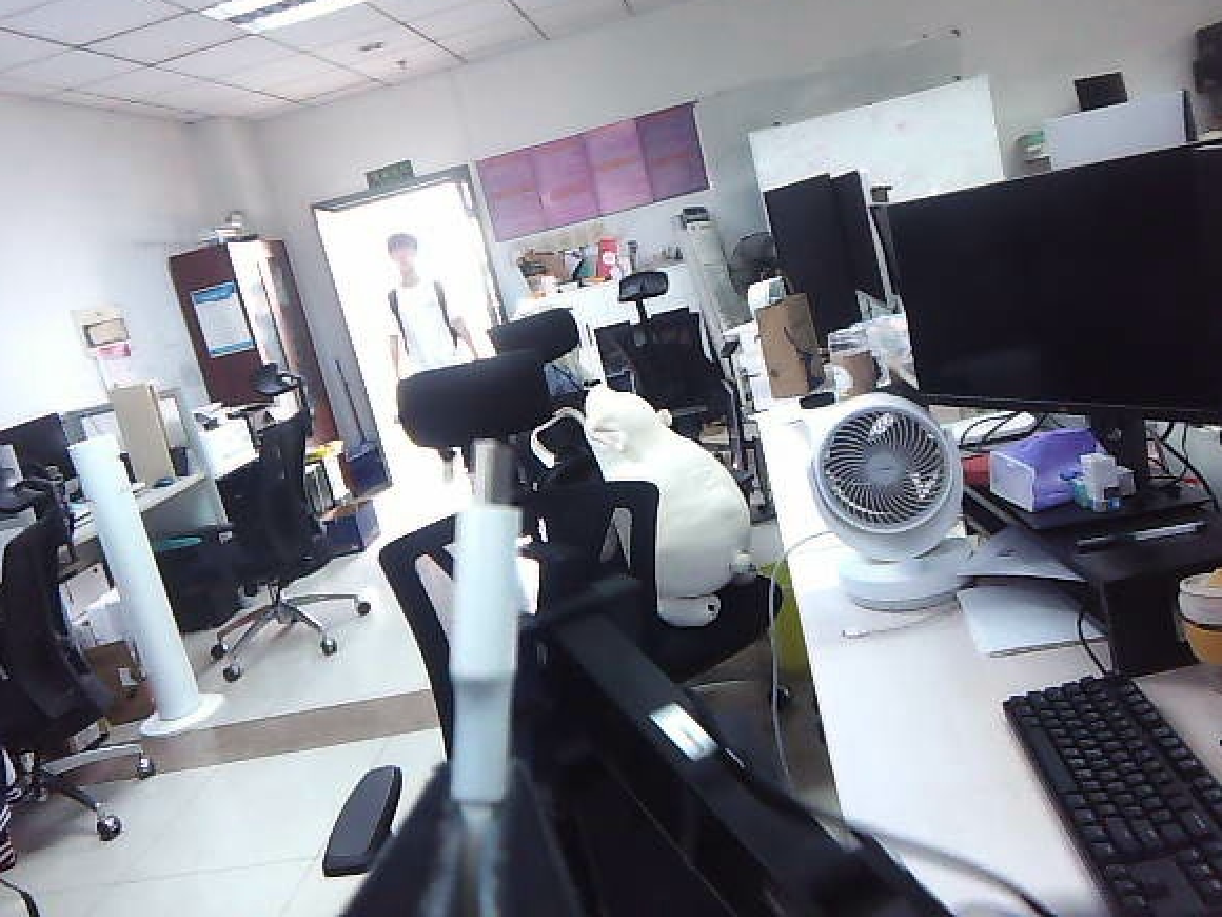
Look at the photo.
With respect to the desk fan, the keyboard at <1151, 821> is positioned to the right in the frame.
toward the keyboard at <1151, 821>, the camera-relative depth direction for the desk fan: closer
